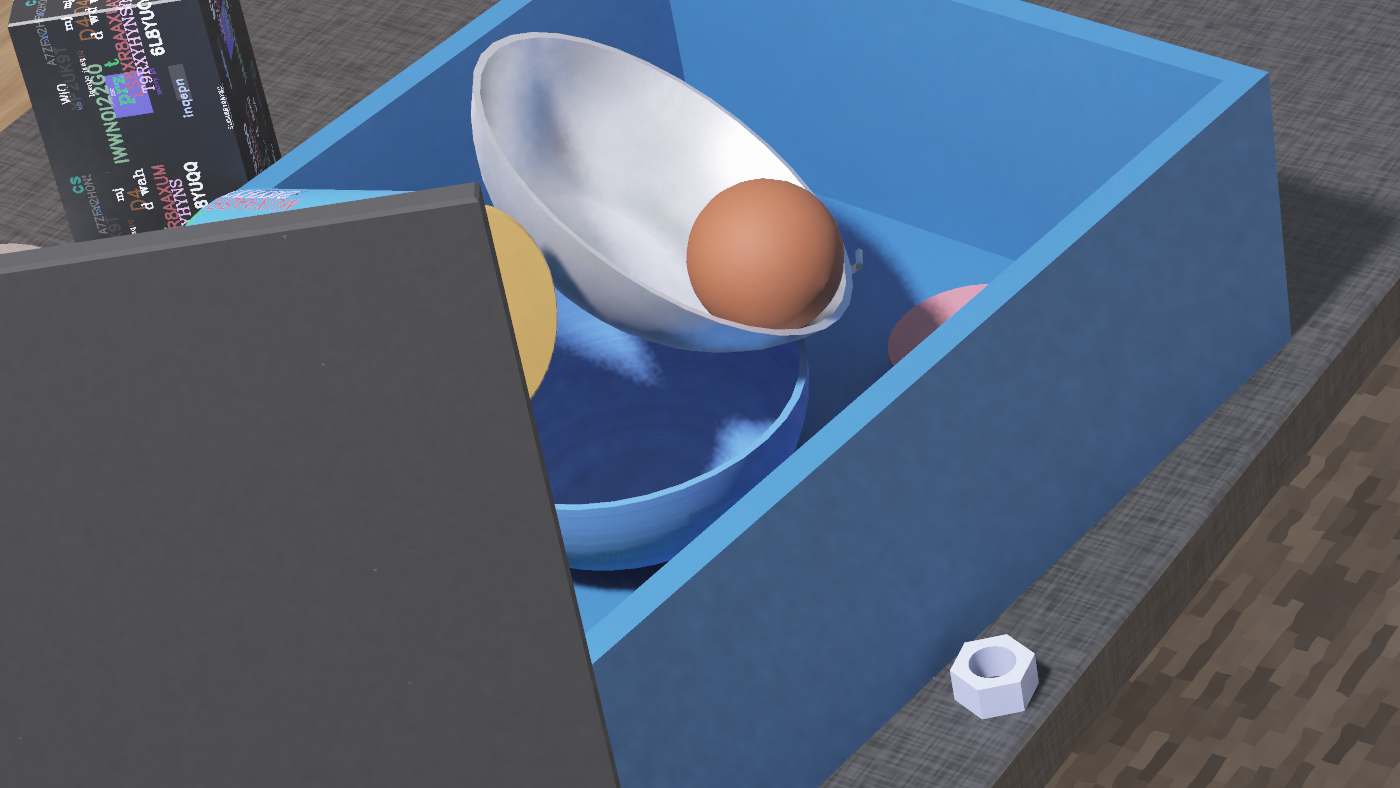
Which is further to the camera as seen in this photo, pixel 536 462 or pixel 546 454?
pixel 546 454

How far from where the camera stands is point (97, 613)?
965 millimetres

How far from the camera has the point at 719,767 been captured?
1.266 meters

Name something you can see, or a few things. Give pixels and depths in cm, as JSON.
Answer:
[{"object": "bowl", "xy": [619, 182], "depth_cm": 146.1}]

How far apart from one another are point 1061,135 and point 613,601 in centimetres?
25.2

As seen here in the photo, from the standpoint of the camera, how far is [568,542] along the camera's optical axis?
1371 millimetres

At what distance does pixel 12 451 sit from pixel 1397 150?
30.51 inches

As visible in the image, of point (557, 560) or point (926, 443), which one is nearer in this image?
point (557, 560)

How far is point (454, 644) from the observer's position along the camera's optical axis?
3.197ft

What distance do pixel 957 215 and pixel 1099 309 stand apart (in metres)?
0.191

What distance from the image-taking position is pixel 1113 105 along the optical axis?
4.747 feet

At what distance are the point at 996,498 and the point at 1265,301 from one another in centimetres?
16.4

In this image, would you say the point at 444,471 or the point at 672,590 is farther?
the point at 672,590

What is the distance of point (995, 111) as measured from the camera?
4.899 ft

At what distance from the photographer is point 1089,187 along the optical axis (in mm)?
1482

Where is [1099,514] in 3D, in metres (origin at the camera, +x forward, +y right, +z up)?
(1.402, 0.144, -0.043)

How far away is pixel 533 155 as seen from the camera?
1.437 metres

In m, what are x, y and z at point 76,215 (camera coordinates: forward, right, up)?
(1.458, -0.234, 0.067)
